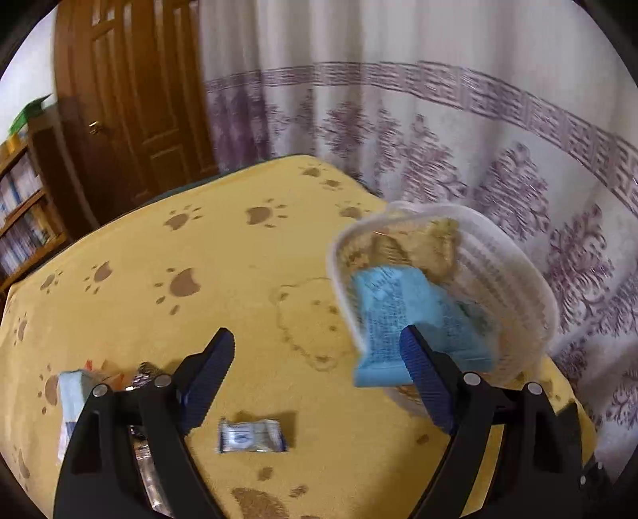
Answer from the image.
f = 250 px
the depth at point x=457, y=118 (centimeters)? 19.6 centimeters
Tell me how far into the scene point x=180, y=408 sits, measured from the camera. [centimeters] 6.0 centimeters
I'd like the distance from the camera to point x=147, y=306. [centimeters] 22.4 centimeters
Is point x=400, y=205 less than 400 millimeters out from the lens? yes
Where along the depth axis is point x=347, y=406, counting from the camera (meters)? 0.161 meters
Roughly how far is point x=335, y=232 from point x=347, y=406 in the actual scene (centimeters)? 19.9 centimeters
